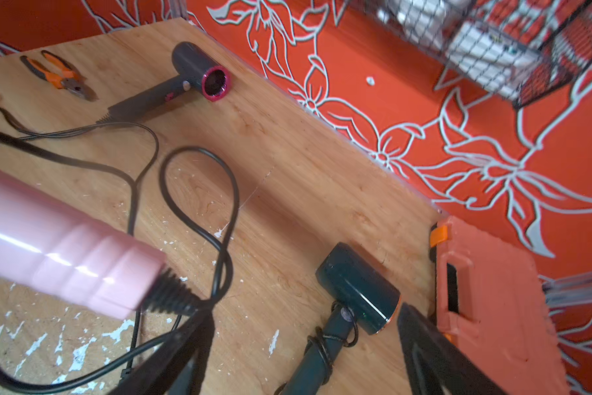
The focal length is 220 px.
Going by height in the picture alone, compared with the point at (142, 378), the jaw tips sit higher.
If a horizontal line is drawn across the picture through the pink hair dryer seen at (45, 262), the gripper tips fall below it.
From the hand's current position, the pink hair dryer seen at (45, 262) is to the left.
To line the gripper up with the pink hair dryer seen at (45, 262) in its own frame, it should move 11.4 cm left and 2.0 cm up.
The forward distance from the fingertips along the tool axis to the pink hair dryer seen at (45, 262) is 0.9 cm.
